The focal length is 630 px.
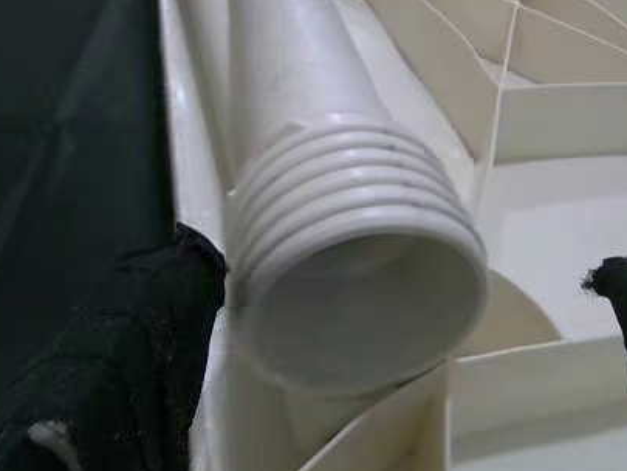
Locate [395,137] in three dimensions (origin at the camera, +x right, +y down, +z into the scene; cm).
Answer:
(1.5, -1.7, 11.0)

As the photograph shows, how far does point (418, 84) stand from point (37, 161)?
0.162m

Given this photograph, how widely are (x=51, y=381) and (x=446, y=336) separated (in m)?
0.065

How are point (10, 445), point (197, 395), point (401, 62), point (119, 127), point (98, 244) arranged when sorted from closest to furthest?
point (10, 445), point (197, 395), point (98, 244), point (119, 127), point (401, 62)

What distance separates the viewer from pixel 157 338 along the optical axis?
0.252 ft

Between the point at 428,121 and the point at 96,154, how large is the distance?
129 mm

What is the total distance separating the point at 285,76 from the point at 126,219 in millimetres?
91

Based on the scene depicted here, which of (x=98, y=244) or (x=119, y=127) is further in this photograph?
(x=119, y=127)

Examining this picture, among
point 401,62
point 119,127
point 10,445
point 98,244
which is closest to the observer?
point 10,445

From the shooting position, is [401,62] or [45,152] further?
[401,62]

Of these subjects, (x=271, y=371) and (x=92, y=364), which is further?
(x=271, y=371)

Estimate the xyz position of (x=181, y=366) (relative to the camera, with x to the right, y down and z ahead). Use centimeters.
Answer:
(-1.7, 1.7, 8.4)

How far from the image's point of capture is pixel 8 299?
183mm

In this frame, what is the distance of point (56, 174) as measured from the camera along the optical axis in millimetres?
223

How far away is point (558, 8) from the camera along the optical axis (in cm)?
36.2

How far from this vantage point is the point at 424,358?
0.110 m

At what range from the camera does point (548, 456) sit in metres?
0.147

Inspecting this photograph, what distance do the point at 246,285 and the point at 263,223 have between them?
0.010m

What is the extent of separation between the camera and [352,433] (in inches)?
4.57

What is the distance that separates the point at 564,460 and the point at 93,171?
17.5 cm

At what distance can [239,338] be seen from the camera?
104mm

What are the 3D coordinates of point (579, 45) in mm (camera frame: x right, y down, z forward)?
(133, -95, 297)

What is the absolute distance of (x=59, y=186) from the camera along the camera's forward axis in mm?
219
